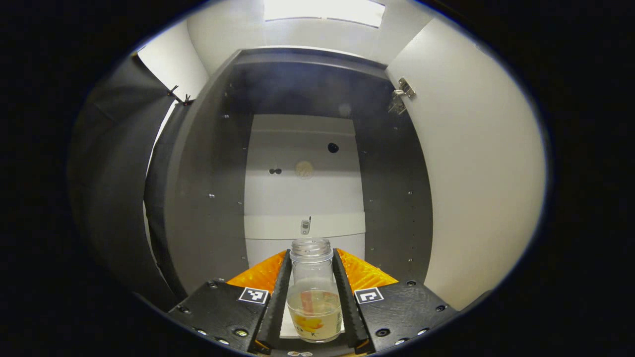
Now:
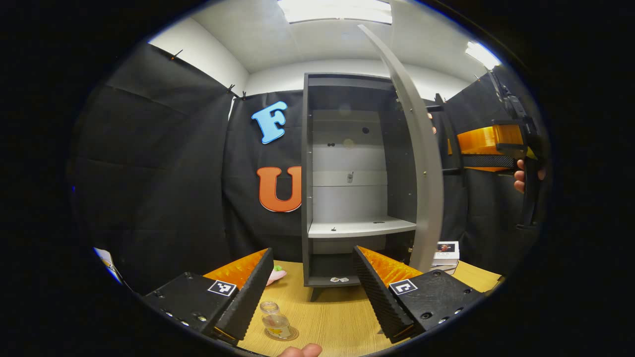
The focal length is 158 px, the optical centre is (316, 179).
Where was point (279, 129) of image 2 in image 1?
hidden
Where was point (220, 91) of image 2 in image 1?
[160, 93]
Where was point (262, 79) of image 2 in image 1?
hidden
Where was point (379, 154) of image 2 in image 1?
[353, 187]
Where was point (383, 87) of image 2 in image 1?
[370, 73]
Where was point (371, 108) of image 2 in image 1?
[343, 113]
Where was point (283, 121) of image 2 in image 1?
hidden
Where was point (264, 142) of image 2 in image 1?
hidden
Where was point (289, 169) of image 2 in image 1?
hidden
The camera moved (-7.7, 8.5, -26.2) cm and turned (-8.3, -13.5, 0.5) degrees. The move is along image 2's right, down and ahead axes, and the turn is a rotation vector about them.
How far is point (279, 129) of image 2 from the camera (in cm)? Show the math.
Same point in image 1: hidden, so can't triangulate
Depth by eye ≈ 88.3 cm
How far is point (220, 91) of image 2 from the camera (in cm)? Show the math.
Same point in image 1: (160, 93)
Lens distortion: too large to triangulate
Depth by eye ≈ 73.5 cm
